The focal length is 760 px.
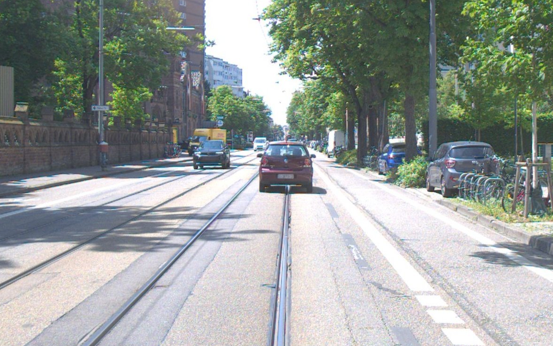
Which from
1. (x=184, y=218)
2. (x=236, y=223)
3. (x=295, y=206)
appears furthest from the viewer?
(x=295, y=206)

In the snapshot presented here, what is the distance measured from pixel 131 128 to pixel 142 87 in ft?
9.70

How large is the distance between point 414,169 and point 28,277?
743 inches

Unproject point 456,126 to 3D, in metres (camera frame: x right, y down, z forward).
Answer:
(12.62, -3.11, 52.52)

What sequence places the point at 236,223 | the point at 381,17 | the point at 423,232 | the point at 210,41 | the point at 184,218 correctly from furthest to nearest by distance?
the point at 210,41, the point at 381,17, the point at 184,218, the point at 236,223, the point at 423,232

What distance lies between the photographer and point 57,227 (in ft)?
46.6

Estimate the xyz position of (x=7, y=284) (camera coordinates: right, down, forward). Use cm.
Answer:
(-304, 120, 880)

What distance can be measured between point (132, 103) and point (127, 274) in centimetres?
5290

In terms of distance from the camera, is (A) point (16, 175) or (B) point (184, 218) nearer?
(B) point (184, 218)

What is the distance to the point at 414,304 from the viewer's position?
7392mm

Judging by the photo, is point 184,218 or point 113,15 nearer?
point 184,218

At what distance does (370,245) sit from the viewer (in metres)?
11.3

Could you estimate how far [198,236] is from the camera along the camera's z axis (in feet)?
40.9

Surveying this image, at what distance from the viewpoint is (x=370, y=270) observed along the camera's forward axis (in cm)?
922

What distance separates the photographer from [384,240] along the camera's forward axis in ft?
38.9

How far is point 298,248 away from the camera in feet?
36.2

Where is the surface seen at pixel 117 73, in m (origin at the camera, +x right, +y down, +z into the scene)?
(-10.11, -6.02, 48.54)

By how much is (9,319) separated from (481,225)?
9.58 m

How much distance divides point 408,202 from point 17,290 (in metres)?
12.4

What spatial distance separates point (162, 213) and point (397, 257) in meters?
7.24

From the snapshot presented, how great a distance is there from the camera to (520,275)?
886cm

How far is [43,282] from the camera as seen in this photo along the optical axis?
880 centimetres

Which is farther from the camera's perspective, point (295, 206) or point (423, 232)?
point (295, 206)
